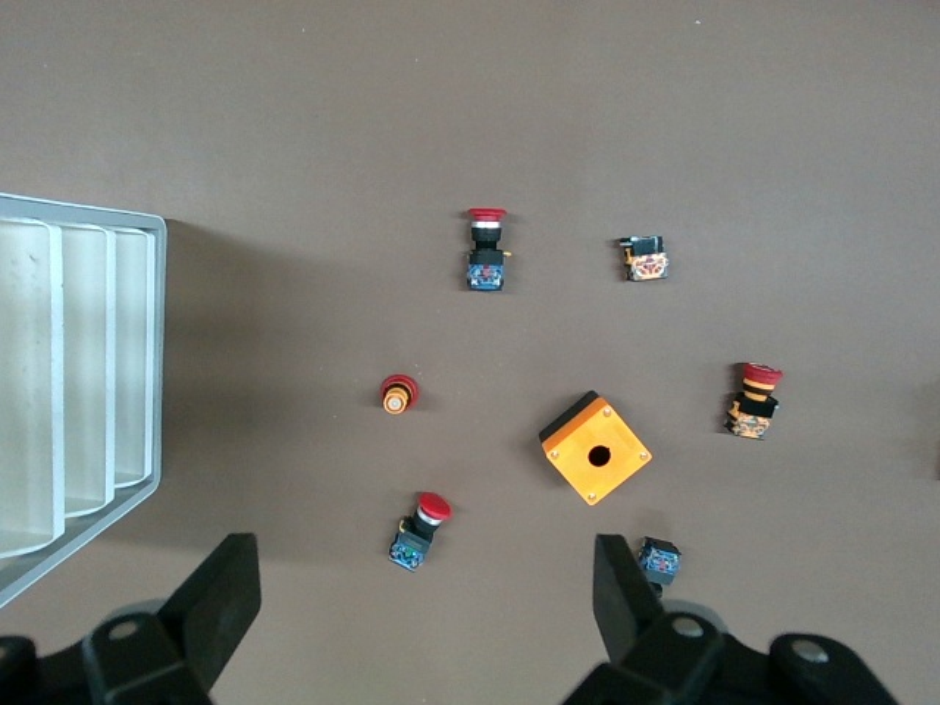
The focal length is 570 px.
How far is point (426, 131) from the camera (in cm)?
54.7
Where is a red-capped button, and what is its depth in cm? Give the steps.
Location: (432, 503)
Opposite edges: (422, 494), (447, 519)
Size in pixels = √((447 − 422)² + (519 − 494)²) = 35 px
Real size ≈ 3.7 cm
Depth = focal length × real size / size in pixels = 570 × 3.7 / 35 = 60.3 cm
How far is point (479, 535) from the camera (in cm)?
62.5
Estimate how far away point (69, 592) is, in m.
0.625
